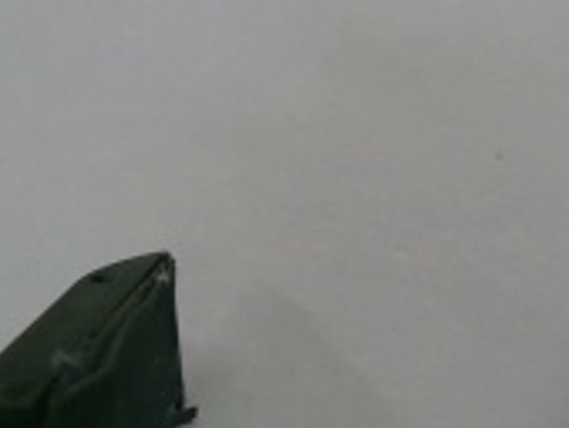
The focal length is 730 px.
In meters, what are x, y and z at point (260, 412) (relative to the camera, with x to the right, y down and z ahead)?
(-0.003, 0.028, 0.104)

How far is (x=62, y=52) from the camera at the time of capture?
5.74 inches

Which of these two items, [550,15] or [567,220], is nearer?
[567,220]

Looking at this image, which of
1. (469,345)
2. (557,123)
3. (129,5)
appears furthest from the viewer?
(129,5)

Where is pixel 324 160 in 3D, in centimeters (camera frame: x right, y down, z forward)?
(0.7, -0.9, 12.6)

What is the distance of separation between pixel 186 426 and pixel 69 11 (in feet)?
0.29

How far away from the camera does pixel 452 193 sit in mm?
120

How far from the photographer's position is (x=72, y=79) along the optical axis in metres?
0.14

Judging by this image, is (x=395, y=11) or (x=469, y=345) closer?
(x=469, y=345)

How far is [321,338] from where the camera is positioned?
109 mm

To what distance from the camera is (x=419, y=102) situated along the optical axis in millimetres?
131

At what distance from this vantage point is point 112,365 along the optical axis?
70 mm

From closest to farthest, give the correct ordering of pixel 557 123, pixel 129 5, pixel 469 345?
pixel 469 345, pixel 557 123, pixel 129 5

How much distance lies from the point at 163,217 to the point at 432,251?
0.145 feet

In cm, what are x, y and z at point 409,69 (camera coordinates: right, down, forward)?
(2.3, -2.7, 13.6)

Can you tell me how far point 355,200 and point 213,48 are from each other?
43mm

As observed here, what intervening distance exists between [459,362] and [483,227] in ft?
0.08

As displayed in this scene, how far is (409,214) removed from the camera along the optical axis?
119 millimetres

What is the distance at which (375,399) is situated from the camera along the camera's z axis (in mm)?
103

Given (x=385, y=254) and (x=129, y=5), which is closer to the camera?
(x=385, y=254)

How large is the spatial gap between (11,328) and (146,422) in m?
0.04

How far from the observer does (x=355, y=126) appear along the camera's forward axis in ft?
0.42
